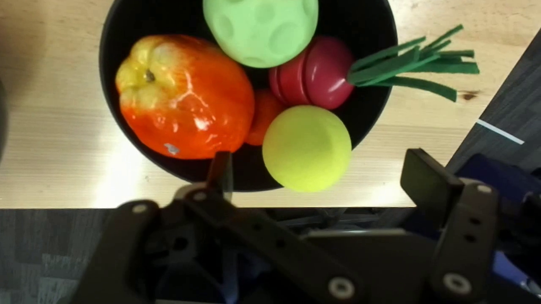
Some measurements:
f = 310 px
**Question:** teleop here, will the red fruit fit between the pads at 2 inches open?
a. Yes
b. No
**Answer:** b.

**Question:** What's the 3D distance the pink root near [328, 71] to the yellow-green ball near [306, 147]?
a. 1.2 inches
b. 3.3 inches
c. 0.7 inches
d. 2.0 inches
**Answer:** d.

